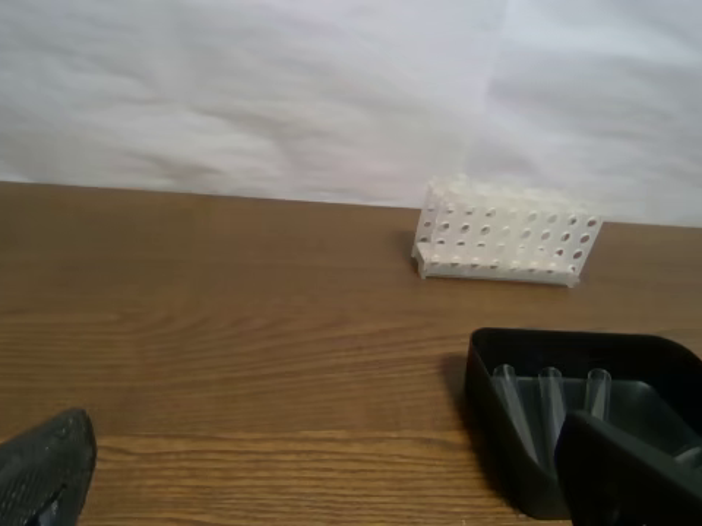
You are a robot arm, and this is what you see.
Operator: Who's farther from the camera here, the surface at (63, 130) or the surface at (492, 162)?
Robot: The surface at (492, 162).
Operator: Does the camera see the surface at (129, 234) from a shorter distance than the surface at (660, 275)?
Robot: Yes.
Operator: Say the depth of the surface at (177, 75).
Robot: 53.4cm.
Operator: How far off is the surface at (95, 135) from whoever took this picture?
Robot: 55.3cm.
